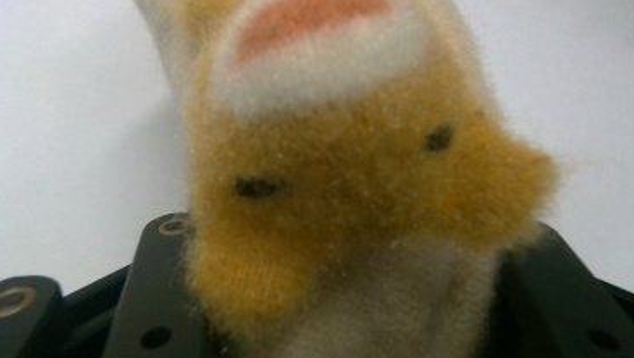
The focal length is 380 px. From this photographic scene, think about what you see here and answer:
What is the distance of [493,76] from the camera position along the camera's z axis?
0.189 m

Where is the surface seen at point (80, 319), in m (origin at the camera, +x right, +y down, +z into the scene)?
(-0.045, 0.027, 0.069)

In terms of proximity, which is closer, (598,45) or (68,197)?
(68,197)

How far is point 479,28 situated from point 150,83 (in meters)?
0.169

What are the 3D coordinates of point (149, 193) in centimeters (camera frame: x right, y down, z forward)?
(-7.0, 0.6, 15.4)

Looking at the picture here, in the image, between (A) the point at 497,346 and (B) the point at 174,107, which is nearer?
(A) the point at 497,346

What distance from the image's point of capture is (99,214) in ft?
0.489

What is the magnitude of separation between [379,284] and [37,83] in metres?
0.183

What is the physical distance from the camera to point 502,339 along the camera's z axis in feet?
0.230

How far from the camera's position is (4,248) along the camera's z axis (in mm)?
141

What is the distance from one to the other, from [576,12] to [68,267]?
0.279 meters

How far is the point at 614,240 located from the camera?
0.169 meters

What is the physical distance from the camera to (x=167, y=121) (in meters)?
0.166

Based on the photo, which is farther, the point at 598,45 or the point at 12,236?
the point at 598,45

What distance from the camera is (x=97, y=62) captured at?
171 mm

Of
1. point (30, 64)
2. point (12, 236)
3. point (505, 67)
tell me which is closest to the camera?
point (12, 236)

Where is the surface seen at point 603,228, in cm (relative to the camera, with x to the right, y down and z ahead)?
(12.8, 2.2, 17.0)

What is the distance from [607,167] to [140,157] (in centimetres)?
21.5

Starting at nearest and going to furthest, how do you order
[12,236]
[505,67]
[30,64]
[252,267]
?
[252,267], [12,236], [30,64], [505,67]

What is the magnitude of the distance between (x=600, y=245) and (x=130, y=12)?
0.246 m

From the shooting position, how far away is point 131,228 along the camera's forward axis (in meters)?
0.149

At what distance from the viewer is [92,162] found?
0.510 ft
